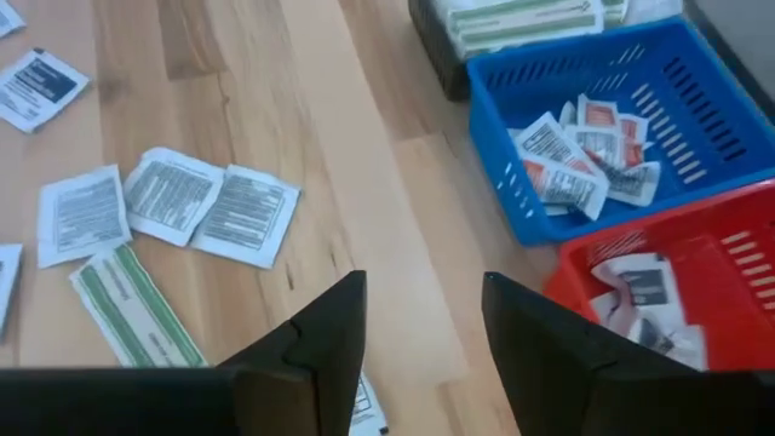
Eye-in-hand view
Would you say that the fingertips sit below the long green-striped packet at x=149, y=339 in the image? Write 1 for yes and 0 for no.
0.
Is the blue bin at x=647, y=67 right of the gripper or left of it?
Should be right.
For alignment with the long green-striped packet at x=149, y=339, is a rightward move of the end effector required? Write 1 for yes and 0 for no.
0
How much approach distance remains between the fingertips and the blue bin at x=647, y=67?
Looks like 188 mm.
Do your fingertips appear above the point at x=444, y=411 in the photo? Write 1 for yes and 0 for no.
1.
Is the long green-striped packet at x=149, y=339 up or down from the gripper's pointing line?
Shift down.
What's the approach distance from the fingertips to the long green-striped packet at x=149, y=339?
It's 73 mm.
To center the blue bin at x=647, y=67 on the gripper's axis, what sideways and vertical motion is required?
Move 164 mm to the right and 59 mm up.
